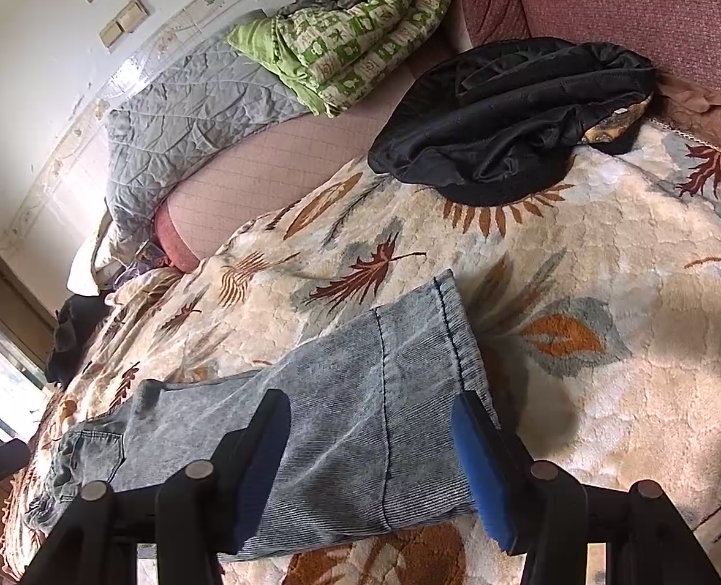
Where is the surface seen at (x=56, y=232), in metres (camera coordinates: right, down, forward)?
(-1.160, -0.235, 1.077)

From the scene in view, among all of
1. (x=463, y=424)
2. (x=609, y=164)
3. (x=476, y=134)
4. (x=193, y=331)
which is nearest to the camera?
(x=463, y=424)

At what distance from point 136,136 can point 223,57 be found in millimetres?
293

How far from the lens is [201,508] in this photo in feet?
0.206

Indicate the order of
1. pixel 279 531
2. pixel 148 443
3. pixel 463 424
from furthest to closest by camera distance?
pixel 148 443
pixel 279 531
pixel 463 424

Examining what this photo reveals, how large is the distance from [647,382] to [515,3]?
75.4 cm

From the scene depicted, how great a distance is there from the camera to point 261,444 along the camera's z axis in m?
0.089

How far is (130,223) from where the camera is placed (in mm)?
809

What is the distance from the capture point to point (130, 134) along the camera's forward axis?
0.775 meters

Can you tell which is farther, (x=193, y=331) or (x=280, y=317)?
(x=193, y=331)

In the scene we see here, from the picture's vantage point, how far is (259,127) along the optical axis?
2.315 feet

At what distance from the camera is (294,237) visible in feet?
1.828

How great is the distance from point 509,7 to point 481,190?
1.769 feet

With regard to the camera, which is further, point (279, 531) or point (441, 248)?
point (441, 248)

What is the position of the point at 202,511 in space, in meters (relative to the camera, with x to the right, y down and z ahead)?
(-0.032, 0.044, 0.062)

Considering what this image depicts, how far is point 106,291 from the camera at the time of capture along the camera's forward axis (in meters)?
0.904

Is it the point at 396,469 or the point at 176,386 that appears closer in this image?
the point at 396,469

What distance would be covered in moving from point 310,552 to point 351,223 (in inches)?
15.16

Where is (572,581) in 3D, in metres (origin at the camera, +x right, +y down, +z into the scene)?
(0.035, 0.048, 0.041)

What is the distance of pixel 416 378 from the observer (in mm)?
221

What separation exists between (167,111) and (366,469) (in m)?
0.879

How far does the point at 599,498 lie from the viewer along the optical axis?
0.062 metres

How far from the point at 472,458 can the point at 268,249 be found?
541mm
